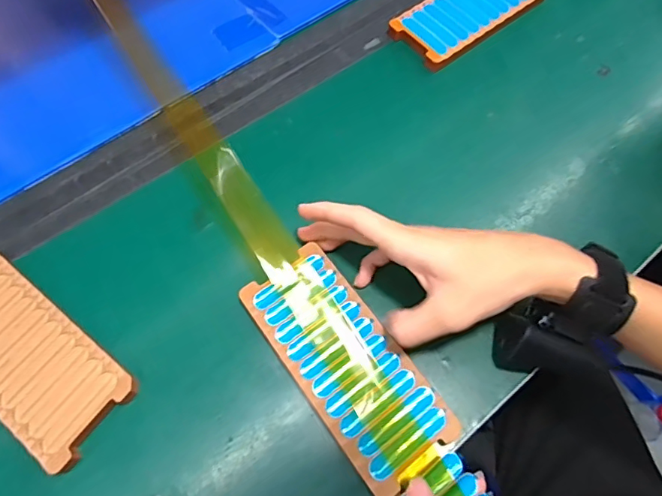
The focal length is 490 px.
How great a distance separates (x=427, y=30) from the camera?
491 millimetres

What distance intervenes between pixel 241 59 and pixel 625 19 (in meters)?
0.412

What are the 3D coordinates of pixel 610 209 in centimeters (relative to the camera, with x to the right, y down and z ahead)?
(24.6, -3.5, 42.7)

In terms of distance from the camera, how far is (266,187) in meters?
0.435

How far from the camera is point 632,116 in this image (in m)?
0.458

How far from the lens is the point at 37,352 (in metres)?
0.376

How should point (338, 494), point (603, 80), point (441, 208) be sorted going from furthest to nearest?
point (603, 80) → point (441, 208) → point (338, 494)

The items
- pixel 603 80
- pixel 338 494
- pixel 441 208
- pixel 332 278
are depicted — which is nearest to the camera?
pixel 338 494

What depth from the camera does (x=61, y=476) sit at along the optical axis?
1.156ft

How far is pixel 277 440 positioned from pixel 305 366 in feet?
0.178

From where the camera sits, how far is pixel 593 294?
308 millimetres

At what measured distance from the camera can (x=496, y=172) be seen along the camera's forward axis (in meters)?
0.444

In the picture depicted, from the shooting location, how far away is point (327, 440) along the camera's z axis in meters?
0.356

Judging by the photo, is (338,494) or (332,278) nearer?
(338,494)

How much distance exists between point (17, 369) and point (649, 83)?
616 mm

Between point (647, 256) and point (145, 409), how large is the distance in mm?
409

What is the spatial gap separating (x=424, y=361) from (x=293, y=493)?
128mm

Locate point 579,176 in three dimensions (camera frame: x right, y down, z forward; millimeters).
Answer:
(225, -66, 438)

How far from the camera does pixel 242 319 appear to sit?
1.301ft

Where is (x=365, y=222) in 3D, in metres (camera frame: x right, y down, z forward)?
(0.024, -0.019, 0.342)

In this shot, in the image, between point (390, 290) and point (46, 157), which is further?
point (46, 157)

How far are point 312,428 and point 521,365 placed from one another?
158 millimetres
